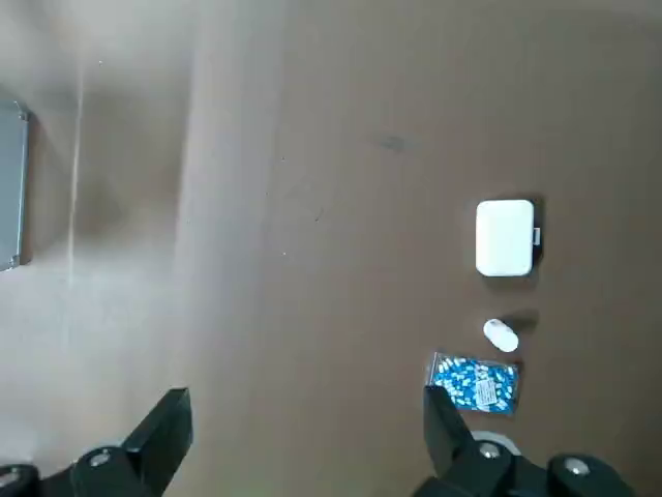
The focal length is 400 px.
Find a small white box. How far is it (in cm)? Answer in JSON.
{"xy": [504, 222], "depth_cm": 56.2}
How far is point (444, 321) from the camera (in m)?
0.617
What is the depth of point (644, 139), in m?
0.572
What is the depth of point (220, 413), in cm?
64.8
